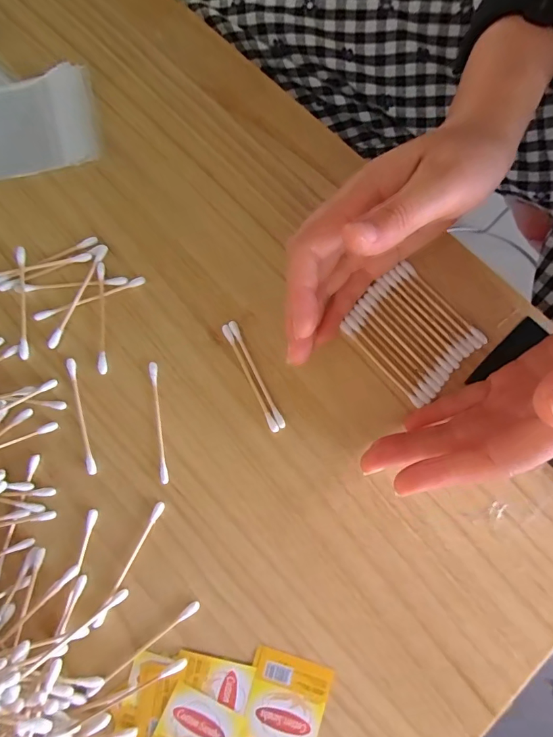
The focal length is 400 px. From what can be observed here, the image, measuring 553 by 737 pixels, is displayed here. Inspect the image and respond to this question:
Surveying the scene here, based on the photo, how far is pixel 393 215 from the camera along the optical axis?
6.62 inches

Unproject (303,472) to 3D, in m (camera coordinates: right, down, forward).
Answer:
(0.016, 0.060, 0.228)

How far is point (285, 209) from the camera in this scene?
0.27m

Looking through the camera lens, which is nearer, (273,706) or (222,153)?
(273,706)

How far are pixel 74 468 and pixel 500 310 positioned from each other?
275 mm

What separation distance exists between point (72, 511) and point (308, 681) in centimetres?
15.8

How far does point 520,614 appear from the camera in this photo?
21.2cm

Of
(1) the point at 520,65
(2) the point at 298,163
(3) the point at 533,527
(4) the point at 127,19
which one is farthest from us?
(4) the point at 127,19

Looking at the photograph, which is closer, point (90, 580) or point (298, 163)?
point (90, 580)

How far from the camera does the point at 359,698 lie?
8.04 inches

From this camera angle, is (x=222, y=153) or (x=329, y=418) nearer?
(x=329, y=418)

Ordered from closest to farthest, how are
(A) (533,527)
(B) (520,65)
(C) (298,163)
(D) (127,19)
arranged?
(B) (520,65), (A) (533,527), (C) (298,163), (D) (127,19)

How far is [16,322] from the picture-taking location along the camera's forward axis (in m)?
0.25

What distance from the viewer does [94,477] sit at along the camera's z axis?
0.23m

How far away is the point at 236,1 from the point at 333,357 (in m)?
0.30

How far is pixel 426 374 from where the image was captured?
236mm

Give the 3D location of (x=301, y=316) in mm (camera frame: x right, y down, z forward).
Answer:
(12, -26, 193)

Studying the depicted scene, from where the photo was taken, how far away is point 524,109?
0.651ft

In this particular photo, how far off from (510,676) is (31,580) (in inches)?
10.29

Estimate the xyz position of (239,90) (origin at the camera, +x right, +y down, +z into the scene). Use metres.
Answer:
(-0.026, -0.195, 0.280)

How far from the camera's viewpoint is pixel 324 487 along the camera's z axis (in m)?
0.23

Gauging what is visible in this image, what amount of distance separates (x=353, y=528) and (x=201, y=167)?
25.5 cm

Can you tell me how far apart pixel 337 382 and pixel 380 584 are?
11.3cm
